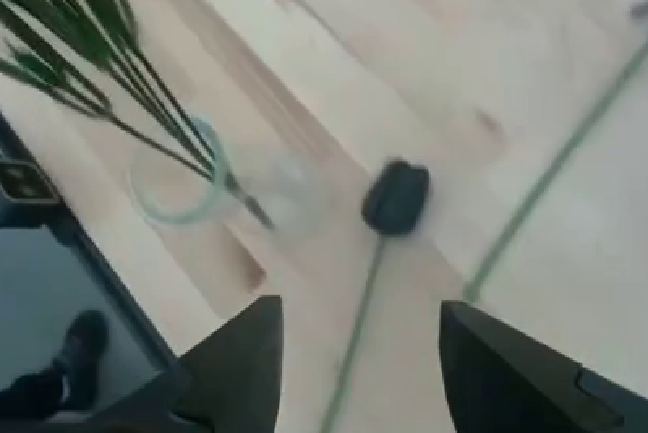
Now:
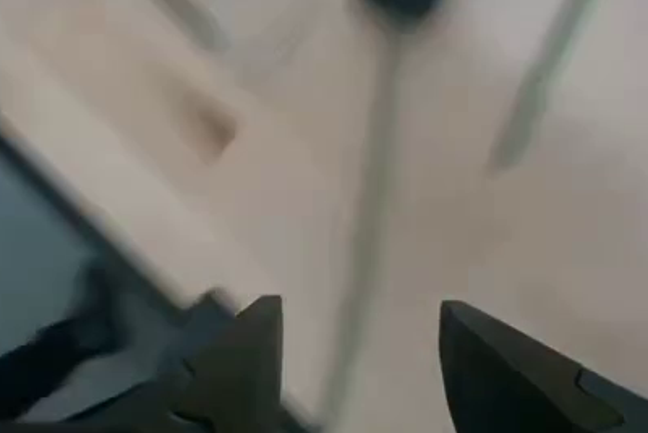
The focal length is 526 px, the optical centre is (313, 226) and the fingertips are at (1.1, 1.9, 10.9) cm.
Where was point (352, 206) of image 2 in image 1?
[341, 345]
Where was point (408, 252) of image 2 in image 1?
[377, 383]
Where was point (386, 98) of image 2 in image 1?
[373, 277]
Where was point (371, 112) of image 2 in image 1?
[362, 285]
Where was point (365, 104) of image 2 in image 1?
[358, 279]
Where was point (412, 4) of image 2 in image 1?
[396, 228]
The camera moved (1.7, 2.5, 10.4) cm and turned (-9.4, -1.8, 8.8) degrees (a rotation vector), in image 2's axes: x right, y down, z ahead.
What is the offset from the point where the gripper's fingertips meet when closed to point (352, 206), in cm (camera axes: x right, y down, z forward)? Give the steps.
Same point in image 1: (341, 345)
Lens distortion: small
With the camera's turn undone = (341, 345) rotated by (9.4, 1.8, -8.8) degrees = (368, 251)
Shift in y = 251 - 206 = 45 px
Pixels from centre = 251 - 226 = 25 px
Depth = (focal length · move down - pixels from centre · move ahead) / shift = (526 · 2.5 - 25 · 10.4) / 45 = (1315 - 260) / 45 = 1055 / 45 = 23.4 cm
Right of the camera = (x - centre x) · depth / focal length = (352 - 313) · 23.4 / 526 = 1.7 cm
Down from the camera = (y - centre y) · depth / focal length = (206 - 226) · 23.4 / 526 = -0.9 cm
Offset = (right, down, depth) - fingertips = (1.7, -0.9, 23.4) - (1.1, 1.9, 10.9) = (0.6, -2.8, 12.5) cm
Is that point where the fingertips would close? no
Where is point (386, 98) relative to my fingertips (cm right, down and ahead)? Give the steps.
Same point in image 1: (373, 277)
Lens distortion: small
With the camera's turn undone = (373, 277) rotated by (9.4, 1.8, -8.8) degrees = (390, 180)
Shift in y = 180 - 98 = 82 px
Pixels from centre = 180 - 226 = -46 px
Depth = (focal length · move down - pixels from centre · move ahead) / shift = (526 · 2.5 - (-46) · 10.4) / 82 = (1315 - (-478.4)) / 82 = 1793.4 / 82 = 21.9 cm
Right of the camera = (x - centre x) · depth / focal length = (386 - 313) · 21.9 / 526 = 3.0 cm
Down from the camera = (y - centre y) · depth / focal length = (98 - 226) · 21.9 / 526 = -5.3 cm
Offset = (right, down, depth) - fingertips = (3.0, -5.3, 21.9) - (1.1, 1.9, 10.9) = (1.9, -7.2, 11.0) cm
Is that point where the fingertips would close? no
